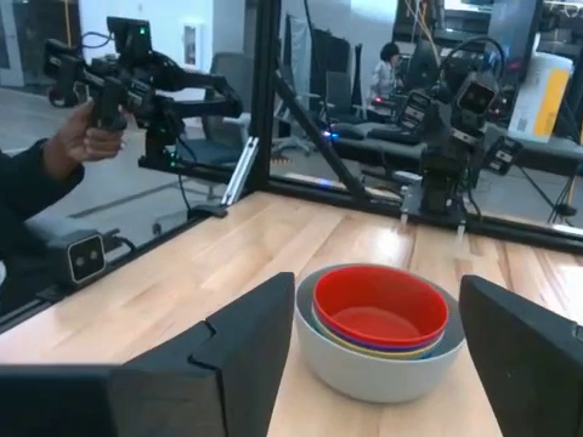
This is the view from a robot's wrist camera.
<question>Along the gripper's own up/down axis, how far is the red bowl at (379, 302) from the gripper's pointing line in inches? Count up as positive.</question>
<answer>-6.6</answer>
